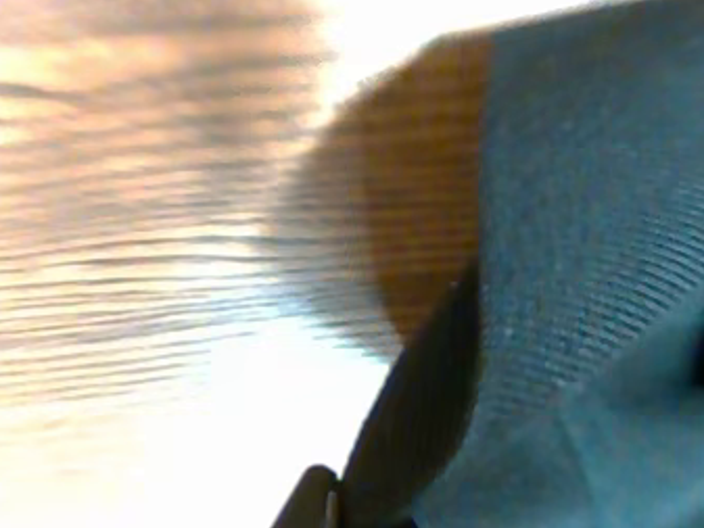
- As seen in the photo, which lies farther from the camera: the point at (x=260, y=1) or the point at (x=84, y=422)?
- the point at (x=84, y=422)
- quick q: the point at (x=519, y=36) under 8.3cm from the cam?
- no
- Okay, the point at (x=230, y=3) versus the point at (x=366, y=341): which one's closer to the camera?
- the point at (x=230, y=3)
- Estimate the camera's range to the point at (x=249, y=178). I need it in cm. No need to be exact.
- 16cm
